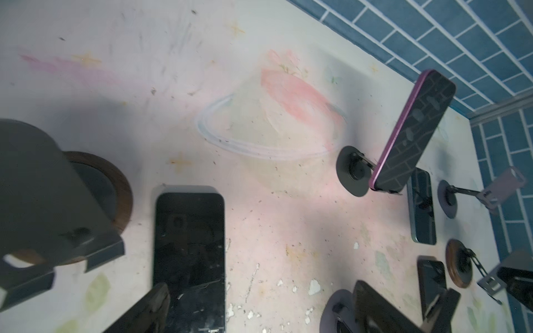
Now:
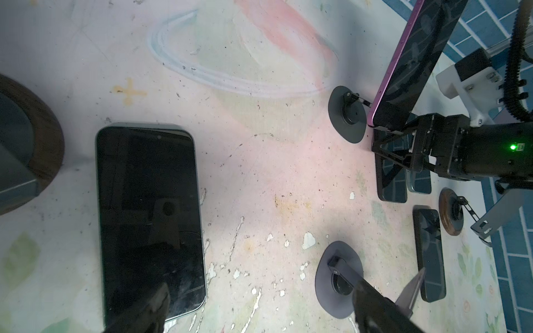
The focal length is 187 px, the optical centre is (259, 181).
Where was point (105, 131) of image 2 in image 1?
[163, 196]
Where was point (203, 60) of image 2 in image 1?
[234, 133]
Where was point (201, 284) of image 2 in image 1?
[222, 322]
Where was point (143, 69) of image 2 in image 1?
[191, 144]
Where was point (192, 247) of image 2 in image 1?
[217, 290]
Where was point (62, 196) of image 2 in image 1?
[128, 244]
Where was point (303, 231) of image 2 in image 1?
[309, 278]
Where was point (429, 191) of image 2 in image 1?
[434, 242]
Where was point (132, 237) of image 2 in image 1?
[173, 279]
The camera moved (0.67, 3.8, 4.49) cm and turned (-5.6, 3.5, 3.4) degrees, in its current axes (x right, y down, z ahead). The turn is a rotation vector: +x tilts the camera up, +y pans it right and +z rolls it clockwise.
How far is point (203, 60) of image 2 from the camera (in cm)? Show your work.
In image 1: (234, 133)
Lens distortion: small, but non-square pixels can throw off triangulation
Depth ≈ 19.8 cm
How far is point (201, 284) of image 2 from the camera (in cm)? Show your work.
In image 1: (222, 322)
Lens distortion: small, but non-square pixels can throw off triangulation
Depth ≈ 16.3 cm
